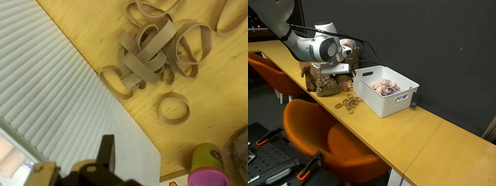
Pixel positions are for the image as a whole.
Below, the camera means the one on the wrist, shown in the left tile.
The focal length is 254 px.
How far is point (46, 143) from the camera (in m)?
0.203
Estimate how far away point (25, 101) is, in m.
0.201
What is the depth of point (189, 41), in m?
0.270
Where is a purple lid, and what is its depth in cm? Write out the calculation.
Position in the image: (208, 181)
Edges: (187, 182), (229, 182)
Size in pixels = 229 − 187 = 42 px
Physical size ≈ 5.1 cm
Depth = focal length × physical size / size in pixels = 254 × 5.1 / 42 = 30.8 cm
